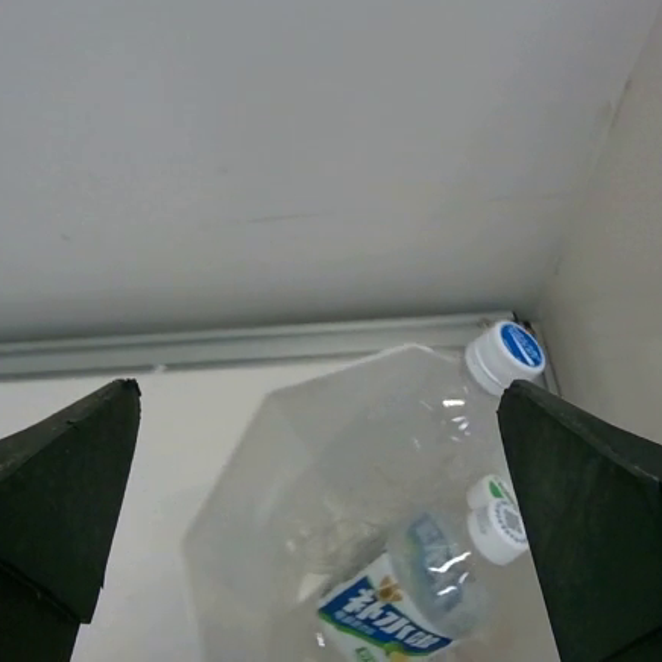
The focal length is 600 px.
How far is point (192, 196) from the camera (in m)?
0.540
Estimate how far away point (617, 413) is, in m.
0.530
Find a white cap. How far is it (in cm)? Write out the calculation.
Position in the image: (506, 354)
Endpoints: (474, 378), (533, 338)
Apparent span = sqrt((533 - 474)^2 + (378 - 338)^2) = 71 px
Real span: about 3.4 cm
Distance from the camera = focal length * real span / apparent span = 600 * 3.4 / 71 = 28.7 cm
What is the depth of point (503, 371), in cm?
26.9
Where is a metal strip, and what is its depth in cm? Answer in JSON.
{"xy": [122, 354], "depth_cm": 67.4}
